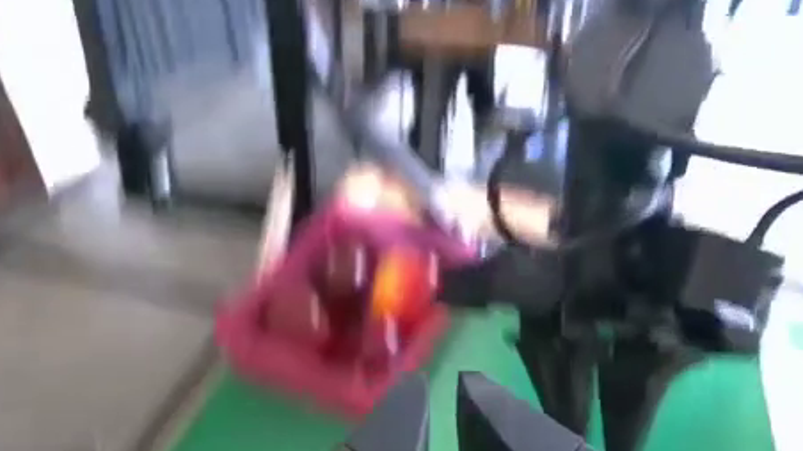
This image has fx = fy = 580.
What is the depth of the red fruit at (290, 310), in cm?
56.2
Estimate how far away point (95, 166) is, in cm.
243.7
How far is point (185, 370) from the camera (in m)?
0.569
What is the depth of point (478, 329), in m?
0.635
